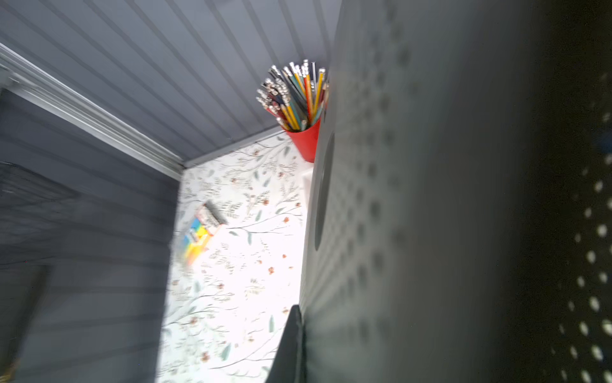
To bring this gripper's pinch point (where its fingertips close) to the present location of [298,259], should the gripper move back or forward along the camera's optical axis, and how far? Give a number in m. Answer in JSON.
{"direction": "forward", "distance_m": 0.350}

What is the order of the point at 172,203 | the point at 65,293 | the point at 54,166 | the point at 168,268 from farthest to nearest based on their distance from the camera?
1. the point at 172,203
2. the point at 168,268
3. the point at 54,166
4. the point at 65,293

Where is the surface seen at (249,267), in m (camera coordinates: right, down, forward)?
(-0.127, 0.158, 0.477)

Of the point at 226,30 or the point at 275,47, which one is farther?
the point at 275,47

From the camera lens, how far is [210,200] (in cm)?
58.8

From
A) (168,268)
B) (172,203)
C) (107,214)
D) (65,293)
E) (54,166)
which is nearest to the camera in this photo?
(65,293)

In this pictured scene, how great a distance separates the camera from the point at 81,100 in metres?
0.468

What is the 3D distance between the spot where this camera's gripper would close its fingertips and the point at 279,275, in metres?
0.375

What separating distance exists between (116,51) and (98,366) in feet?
1.845

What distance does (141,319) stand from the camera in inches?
19.72

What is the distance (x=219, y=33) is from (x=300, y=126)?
21.9cm

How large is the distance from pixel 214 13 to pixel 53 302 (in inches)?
21.72

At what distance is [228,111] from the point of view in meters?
0.562

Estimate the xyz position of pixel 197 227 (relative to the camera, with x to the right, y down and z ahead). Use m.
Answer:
(-0.279, 0.084, 0.547)

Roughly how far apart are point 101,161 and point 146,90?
0.628 feet

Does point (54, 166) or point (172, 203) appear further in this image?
point (172, 203)

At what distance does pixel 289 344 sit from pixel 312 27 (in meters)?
0.487

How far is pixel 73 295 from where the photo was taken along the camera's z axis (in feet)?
1.325

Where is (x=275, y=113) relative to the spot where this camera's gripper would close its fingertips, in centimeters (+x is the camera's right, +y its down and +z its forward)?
(-5.4, -18.0, 28.5)

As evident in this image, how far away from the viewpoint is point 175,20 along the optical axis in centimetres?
37.6

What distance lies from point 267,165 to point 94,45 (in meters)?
0.379

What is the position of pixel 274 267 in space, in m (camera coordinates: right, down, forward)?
(-0.068, 0.151, 0.457)

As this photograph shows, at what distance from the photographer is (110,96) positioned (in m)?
0.479

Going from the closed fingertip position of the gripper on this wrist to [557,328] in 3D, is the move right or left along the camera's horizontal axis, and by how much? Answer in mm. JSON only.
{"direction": "right", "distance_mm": 66}

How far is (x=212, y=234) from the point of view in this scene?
1.715 ft

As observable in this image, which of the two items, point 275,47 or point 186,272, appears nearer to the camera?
point 275,47

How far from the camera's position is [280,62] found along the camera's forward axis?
466mm
